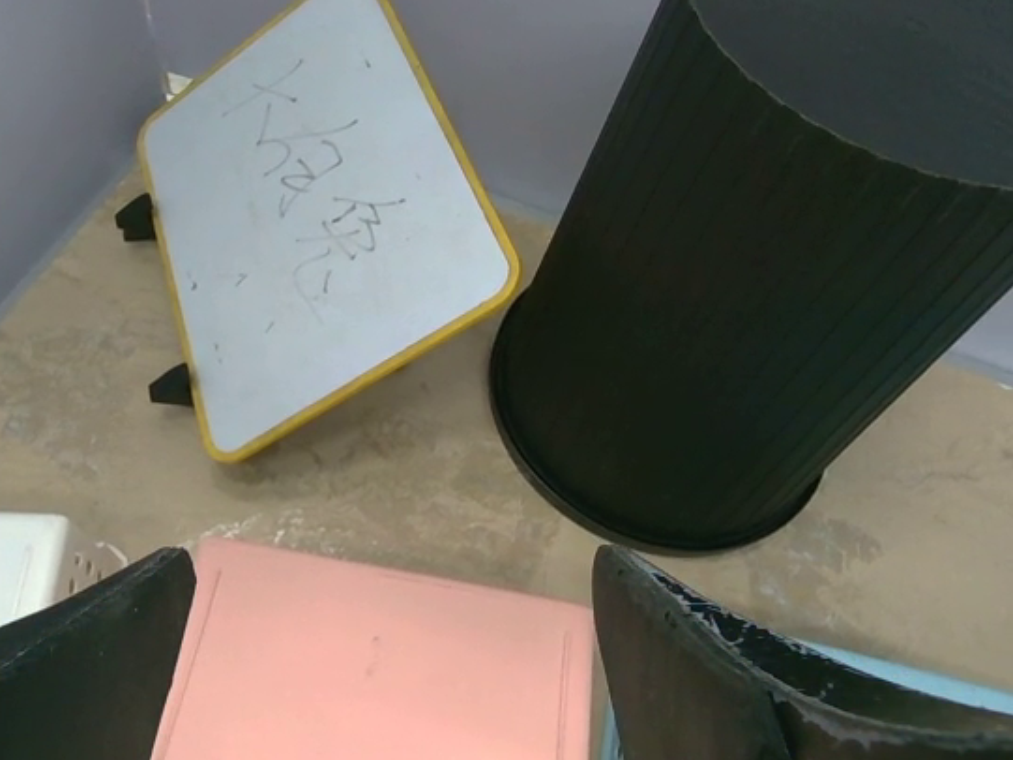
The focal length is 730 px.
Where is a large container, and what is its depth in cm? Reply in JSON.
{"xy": [789, 227], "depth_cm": 26.4}
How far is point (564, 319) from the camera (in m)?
0.392
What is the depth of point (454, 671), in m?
0.323
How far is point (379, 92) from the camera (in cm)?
44.2
